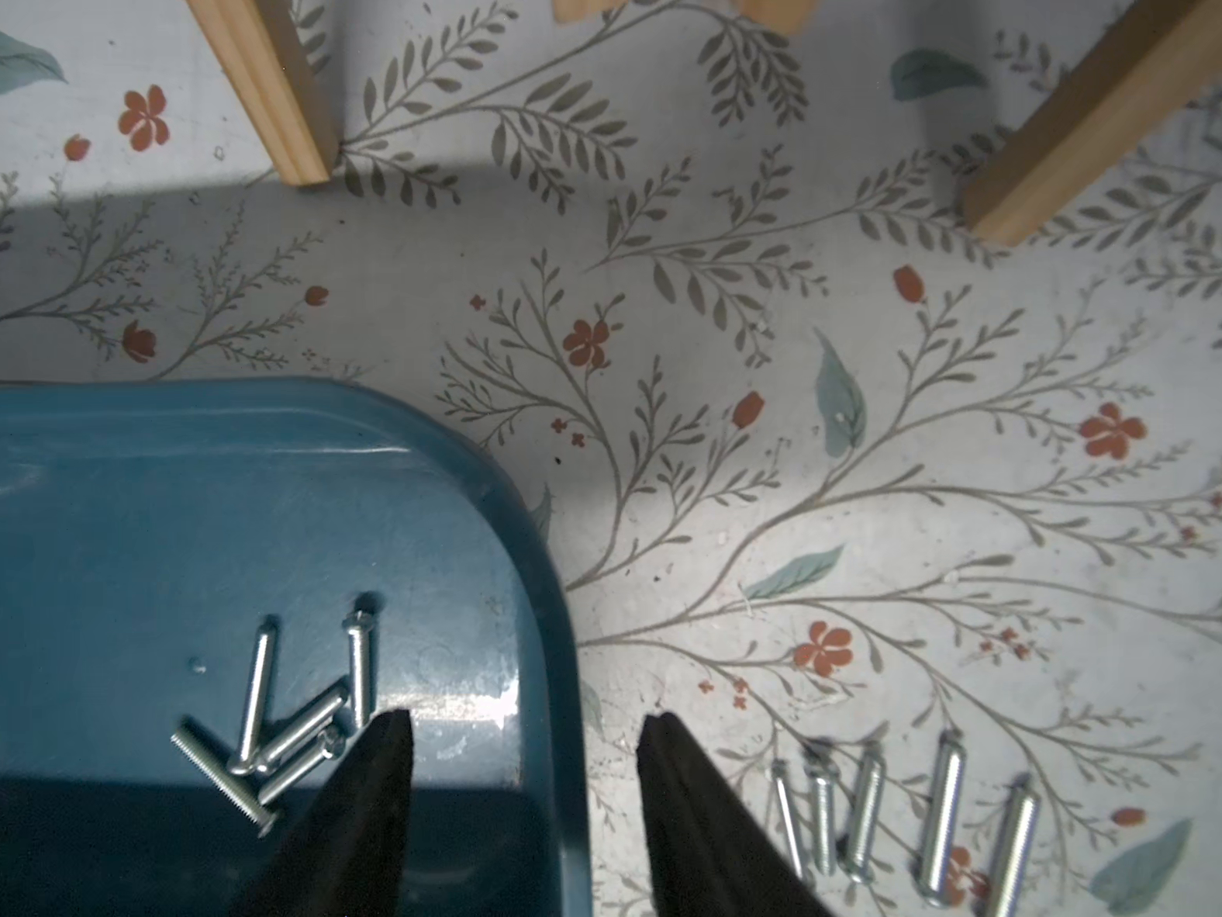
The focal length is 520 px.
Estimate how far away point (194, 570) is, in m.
0.164
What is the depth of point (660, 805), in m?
0.077
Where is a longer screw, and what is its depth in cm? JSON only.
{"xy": [240, 763], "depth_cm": 16.6}
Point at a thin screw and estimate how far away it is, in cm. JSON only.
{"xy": [184, 737], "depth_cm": 16.8}
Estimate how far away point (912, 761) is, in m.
0.152
